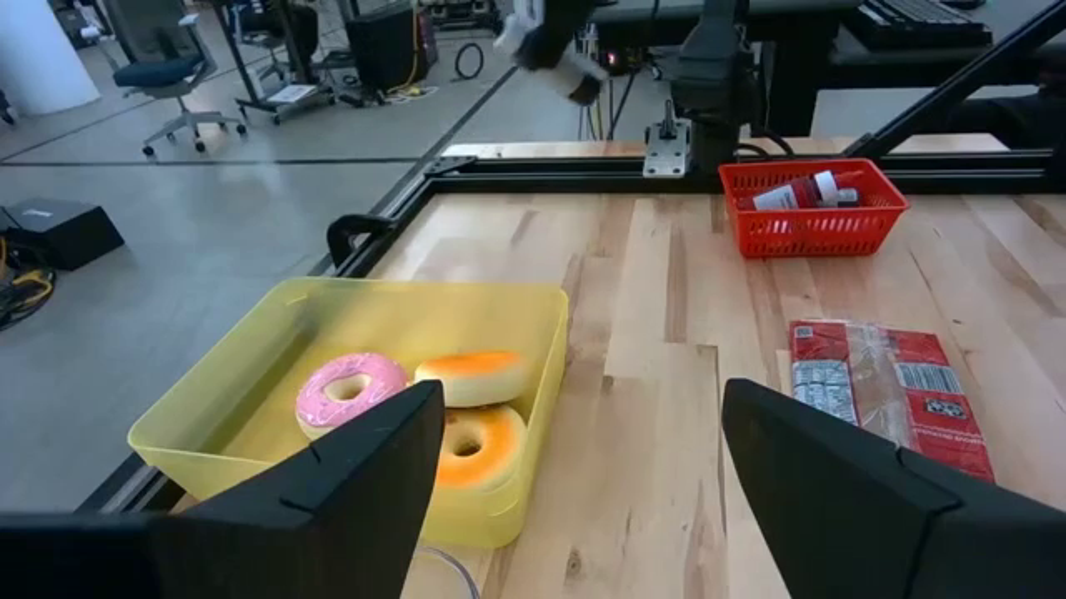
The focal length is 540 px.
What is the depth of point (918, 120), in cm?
56.1
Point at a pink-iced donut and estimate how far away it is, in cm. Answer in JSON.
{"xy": [360, 380], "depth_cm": 41.1}
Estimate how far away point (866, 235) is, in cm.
49.4
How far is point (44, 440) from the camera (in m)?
1.735
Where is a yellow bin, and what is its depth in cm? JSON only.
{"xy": [217, 431], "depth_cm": 39.3}
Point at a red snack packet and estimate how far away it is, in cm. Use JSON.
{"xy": [875, 376], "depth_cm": 37.5}
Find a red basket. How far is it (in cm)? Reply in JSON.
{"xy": [823, 232], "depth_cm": 49.9}
